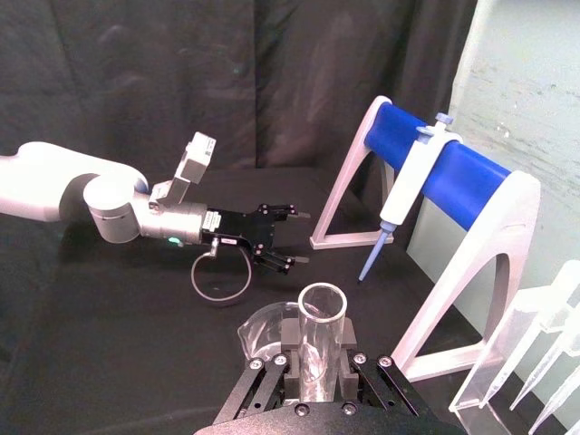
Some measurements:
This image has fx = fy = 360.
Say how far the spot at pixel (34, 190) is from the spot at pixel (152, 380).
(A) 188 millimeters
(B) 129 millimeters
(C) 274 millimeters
C
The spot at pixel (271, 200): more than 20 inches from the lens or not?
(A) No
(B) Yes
B
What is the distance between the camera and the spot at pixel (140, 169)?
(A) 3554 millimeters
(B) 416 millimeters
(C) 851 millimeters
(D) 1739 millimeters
C
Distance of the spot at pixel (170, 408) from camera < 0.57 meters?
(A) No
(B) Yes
B
